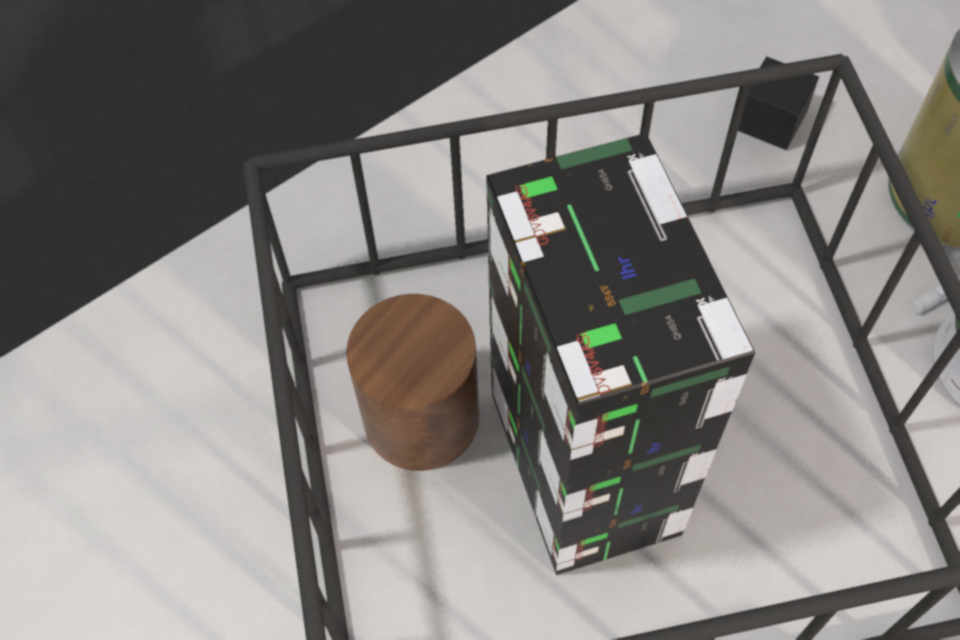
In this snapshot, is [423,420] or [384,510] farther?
[384,510]

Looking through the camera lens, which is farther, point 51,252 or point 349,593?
point 51,252

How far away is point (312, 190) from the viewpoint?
2.108ft

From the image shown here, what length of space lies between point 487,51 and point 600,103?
0.454 m

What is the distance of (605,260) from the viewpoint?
398 millimetres

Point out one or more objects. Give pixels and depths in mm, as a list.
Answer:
- box (607, 348): 381 mm

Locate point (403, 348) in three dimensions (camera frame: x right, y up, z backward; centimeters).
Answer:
(-3.4, -1.3, -51.0)

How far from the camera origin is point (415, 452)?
21.17 inches

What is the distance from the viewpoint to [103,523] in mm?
547

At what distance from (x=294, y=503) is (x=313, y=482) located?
114mm

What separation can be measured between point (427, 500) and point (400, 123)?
23.2 centimetres

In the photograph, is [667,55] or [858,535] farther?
[667,55]

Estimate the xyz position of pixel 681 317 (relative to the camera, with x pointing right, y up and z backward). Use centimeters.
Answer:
(6.8, 0.1, -38.6)

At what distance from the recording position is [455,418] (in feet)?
1.711

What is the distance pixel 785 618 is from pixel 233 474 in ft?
0.902

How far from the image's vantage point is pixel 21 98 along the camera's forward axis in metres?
0.683

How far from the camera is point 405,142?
1.713 feet

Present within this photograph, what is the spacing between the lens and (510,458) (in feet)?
1.837
